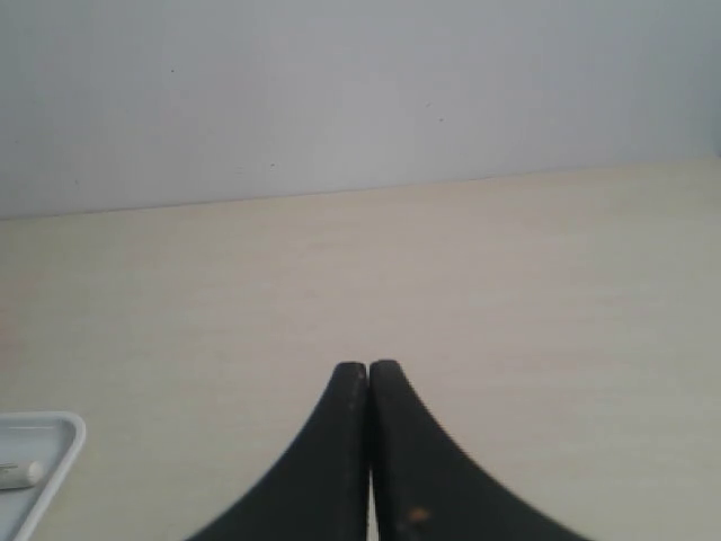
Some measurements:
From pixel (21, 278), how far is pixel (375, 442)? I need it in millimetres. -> 570 mm
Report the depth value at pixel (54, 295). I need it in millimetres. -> 523 mm
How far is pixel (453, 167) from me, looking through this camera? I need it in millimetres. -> 695 mm
